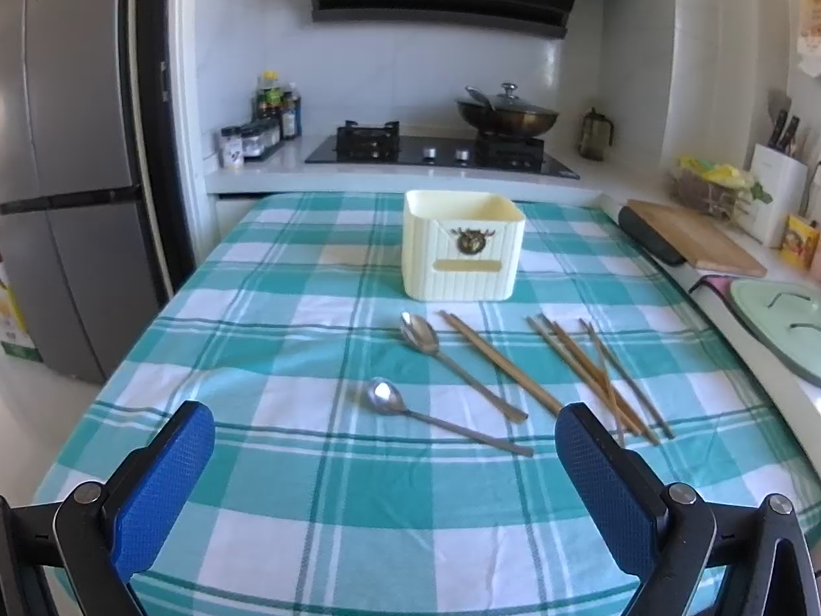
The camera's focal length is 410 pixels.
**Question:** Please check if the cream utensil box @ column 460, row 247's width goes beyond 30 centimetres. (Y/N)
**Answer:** N

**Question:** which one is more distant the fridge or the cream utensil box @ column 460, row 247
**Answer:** The fridge

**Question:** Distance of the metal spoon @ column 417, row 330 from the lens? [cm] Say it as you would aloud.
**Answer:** Forty-nine centimetres

